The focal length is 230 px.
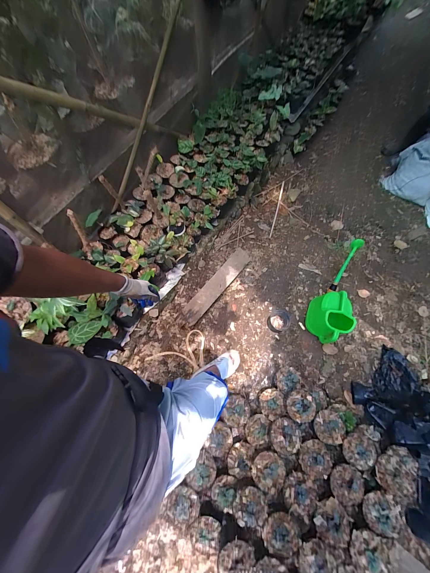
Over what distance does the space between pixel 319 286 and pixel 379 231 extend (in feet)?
2.323

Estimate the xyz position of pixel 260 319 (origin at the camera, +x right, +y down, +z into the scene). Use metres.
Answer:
(0.278, 0.200, 1.389)

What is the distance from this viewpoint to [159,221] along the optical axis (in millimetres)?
1485

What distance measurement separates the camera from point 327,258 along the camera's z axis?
1.520m

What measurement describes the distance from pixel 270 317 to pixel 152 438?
3.380 ft

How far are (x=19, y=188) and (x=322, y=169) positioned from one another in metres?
2.115

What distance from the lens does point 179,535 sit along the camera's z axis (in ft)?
3.307

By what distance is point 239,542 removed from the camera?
2.833 ft

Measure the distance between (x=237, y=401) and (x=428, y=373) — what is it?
1.042 m

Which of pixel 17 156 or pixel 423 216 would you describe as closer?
pixel 17 156

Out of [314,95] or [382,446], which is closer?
[382,446]

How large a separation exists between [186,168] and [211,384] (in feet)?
4.811

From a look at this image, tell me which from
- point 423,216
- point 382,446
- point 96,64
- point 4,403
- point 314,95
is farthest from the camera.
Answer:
point 314,95

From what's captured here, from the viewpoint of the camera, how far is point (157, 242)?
138.9 centimetres

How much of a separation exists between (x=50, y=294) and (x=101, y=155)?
1287mm

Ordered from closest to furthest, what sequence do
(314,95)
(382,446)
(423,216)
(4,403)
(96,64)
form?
(4,403)
(382,446)
(96,64)
(423,216)
(314,95)

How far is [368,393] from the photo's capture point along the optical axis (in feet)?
3.888

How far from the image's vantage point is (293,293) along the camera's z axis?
144.2 centimetres

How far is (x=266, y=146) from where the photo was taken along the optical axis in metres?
1.787

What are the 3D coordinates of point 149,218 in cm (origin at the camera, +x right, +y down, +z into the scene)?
(-43.1, -44.4, 148.8)

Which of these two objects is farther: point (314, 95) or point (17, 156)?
point (314, 95)

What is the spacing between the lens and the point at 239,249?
59.64 inches

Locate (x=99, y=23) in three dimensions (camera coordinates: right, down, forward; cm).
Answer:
(-59.4, -135.3, 116.5)
